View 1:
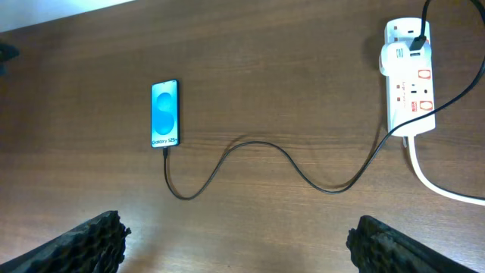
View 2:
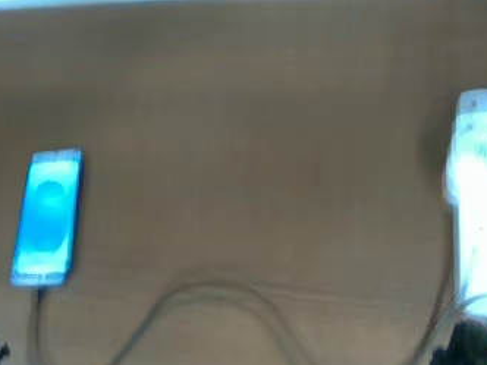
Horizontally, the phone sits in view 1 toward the left.
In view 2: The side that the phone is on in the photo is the left.
